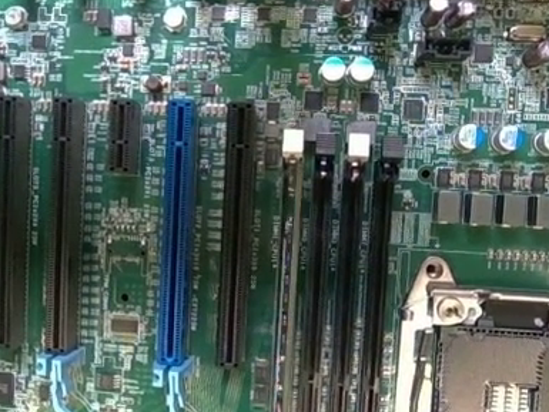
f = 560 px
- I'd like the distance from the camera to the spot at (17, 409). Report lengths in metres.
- 0.201 m.
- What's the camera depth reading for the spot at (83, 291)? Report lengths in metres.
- 0.200 m.
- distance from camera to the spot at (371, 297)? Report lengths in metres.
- 0.194 m.
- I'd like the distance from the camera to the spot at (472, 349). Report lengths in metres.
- 0.193 m.
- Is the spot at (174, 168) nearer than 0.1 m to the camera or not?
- No.
